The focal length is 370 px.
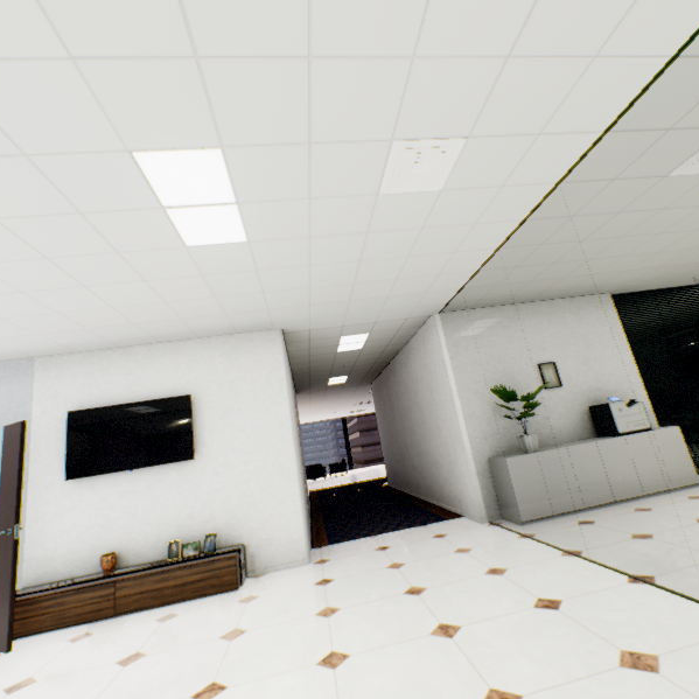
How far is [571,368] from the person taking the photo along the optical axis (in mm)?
5711

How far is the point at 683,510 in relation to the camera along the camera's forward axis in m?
4.04

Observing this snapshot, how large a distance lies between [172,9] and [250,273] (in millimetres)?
2239

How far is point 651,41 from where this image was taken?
1.89m

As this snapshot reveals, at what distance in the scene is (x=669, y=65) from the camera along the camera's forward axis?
2043mm

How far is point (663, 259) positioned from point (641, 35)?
4269 mm

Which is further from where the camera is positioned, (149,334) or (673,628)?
(149,334)

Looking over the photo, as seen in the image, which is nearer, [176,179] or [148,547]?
[176,179]

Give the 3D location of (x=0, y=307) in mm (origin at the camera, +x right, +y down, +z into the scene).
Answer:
(-3202, -388, 3487)

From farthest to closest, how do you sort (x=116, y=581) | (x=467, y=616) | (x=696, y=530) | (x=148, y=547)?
(x=148, y=547) > (x=116, y=581) > (x=696, y=530) > (x=467, y=616)

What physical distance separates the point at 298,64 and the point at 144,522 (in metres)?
4.86

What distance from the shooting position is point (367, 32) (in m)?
1.64

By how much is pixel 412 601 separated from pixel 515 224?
11.2 ft

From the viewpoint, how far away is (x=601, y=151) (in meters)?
2.66

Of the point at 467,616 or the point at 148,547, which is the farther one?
the point at 148,547

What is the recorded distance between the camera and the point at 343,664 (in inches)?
90.7

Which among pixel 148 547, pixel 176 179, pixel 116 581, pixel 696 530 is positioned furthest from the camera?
pixel 148 547

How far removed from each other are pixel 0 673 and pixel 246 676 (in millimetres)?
2280

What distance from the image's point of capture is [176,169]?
2234mm

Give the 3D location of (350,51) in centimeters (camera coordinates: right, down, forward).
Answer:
(1, -138, 172)

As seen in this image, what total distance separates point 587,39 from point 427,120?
83cm

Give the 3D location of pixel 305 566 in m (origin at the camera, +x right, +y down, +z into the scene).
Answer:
(-0.52, 2.56, 4.45)

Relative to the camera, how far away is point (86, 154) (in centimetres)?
204
